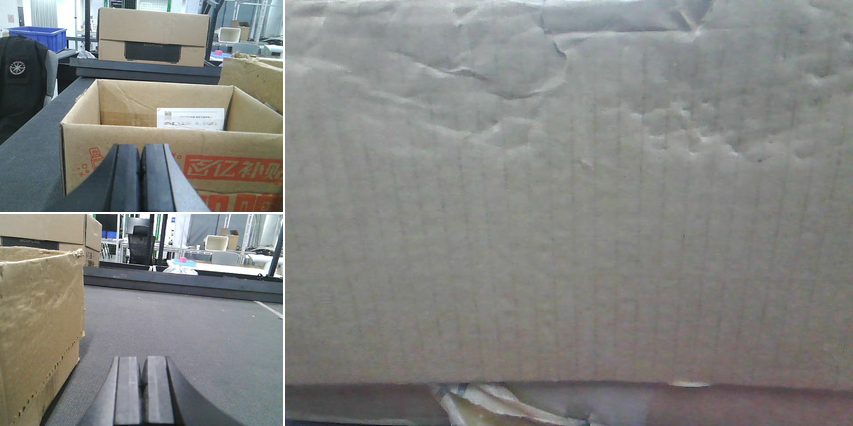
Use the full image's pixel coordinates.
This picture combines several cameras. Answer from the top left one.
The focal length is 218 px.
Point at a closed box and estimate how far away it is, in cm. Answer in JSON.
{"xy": [152, 37], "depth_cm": 91.8}
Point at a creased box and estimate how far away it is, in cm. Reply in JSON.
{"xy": [252, 79], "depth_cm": 38.3}
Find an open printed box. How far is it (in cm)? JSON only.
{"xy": [146, 133], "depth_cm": 20.9}
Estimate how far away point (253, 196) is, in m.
0.232
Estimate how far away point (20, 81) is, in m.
1.052
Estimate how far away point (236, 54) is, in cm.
46.2
